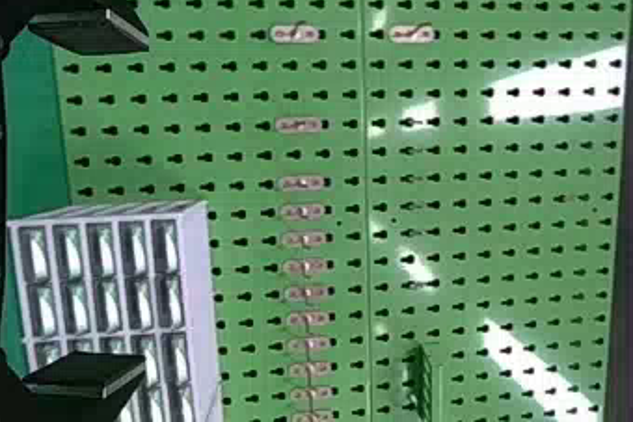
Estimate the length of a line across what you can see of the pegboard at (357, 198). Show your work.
Physical size ≈ 99.1 cm
Edge pixels: (75, 198), (615, 198)
Size in the image = 615 − 75 = 540 px
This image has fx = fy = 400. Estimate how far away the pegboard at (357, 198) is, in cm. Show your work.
Depth = focal length × physical size ÷ size in the image = 400 × 99.1 ÷ 540 = 73.4 cm
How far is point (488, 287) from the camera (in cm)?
76.5
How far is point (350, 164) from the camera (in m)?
0.70
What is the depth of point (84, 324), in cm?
53.8
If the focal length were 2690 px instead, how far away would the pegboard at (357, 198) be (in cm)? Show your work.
Depth = focal length × physical size ÷ size in the image = 2690 × 99.1 ÷ 540 = 493.7 cm
